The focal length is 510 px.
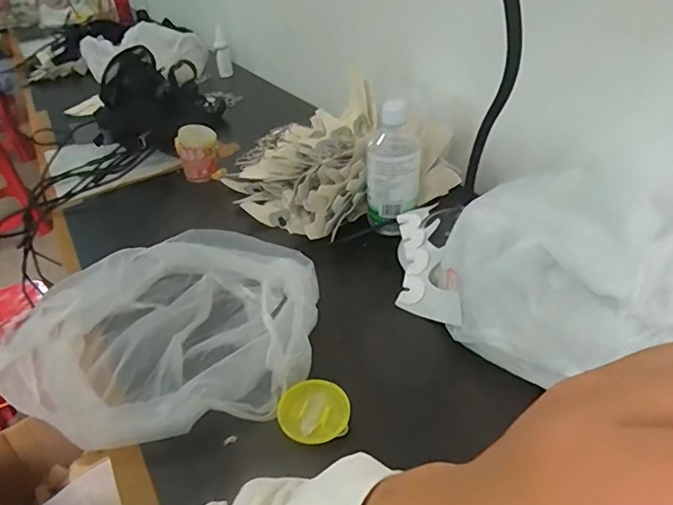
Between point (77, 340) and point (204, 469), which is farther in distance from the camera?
point (77, 340)

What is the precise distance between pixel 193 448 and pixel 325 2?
52.06 inches

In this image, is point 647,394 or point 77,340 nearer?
point 647,394

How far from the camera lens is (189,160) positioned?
0.88 metres

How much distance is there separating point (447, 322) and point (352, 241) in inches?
6.94

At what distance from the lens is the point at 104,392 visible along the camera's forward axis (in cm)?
48.4

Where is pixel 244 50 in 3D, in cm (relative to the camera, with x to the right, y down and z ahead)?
(-24.5, -53.2, 131.8)

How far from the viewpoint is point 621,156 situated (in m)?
0.56

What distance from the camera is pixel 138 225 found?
3.148 ft

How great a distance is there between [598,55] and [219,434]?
1.669ft

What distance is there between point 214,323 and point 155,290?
10.7cm

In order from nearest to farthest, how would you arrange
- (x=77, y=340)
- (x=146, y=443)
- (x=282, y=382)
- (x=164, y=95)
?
1. (x=146, y=443)
2. (x=282, y=382)
3. (x=77, y=340)
4. (x=164, y=95)

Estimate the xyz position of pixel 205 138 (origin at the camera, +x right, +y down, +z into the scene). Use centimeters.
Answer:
(-23.5, -20.3, 88.8)

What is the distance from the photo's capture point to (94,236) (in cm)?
94.1

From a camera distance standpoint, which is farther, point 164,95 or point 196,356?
point 164,95

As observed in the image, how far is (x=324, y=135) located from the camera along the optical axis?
0.78 m

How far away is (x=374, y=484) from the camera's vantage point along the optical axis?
0.25 metres

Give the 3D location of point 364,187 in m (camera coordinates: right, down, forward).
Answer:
(0.037, -0.091, 0.711)

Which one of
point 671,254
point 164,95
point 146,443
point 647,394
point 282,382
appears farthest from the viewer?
point 164,95

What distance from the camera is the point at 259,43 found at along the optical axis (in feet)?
4.34

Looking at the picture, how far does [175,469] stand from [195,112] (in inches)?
32.78

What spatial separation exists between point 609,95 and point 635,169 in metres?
0.09

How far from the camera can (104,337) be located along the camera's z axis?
0.57 metres
